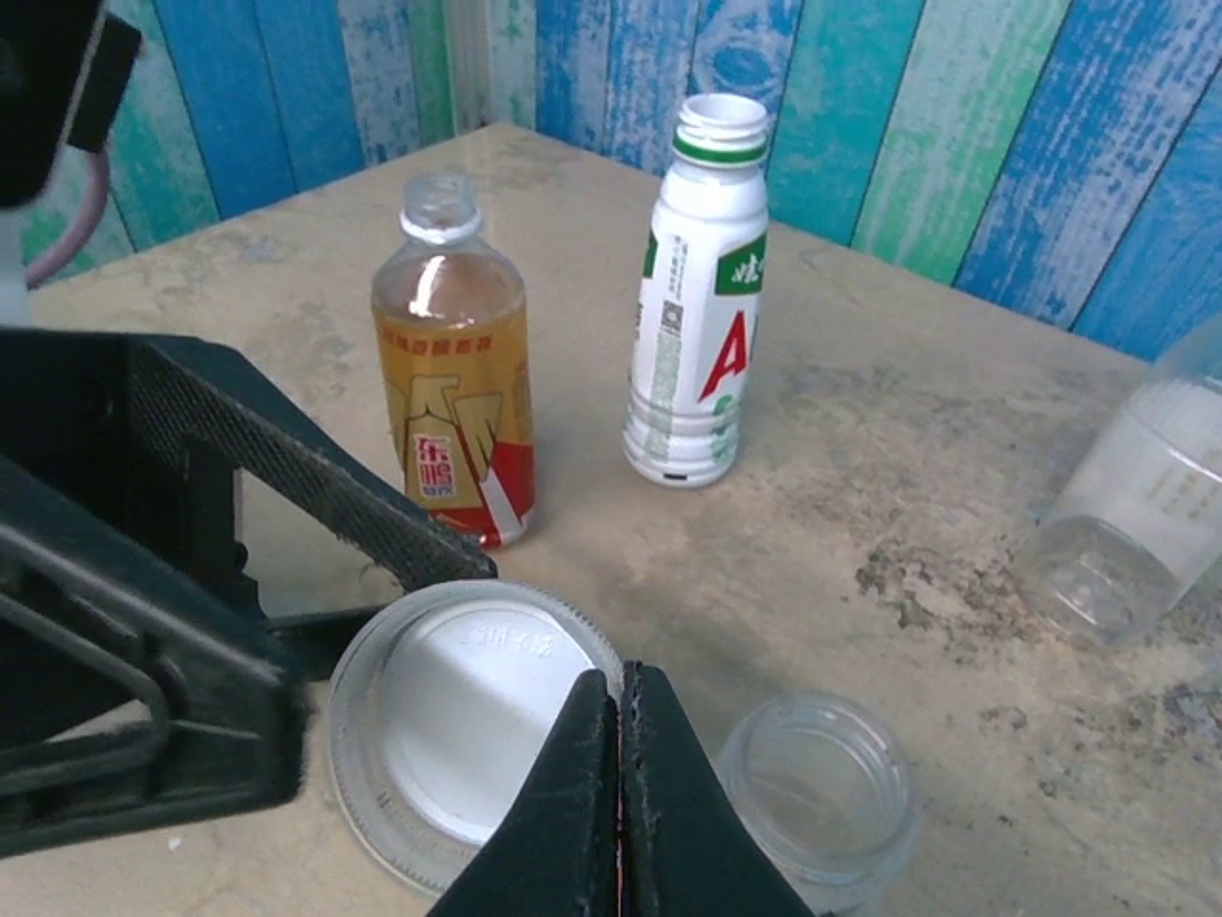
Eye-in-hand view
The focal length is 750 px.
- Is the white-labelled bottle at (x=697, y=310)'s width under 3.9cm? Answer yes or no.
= no
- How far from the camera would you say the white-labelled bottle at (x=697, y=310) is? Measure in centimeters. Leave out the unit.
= 34.2
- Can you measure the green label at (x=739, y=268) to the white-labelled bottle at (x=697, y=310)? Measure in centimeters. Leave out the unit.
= 2.6
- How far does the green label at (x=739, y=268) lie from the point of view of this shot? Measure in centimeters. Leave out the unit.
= 33.3
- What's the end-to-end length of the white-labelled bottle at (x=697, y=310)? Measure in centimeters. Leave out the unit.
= 19.7
